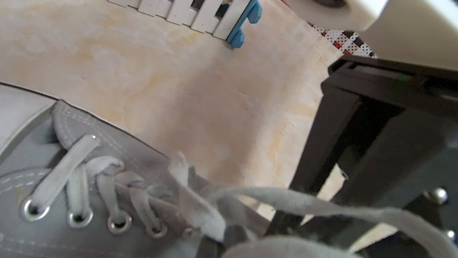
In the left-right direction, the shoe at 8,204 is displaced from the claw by 8.0 cm left.
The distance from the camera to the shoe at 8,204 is 10.0 cm.
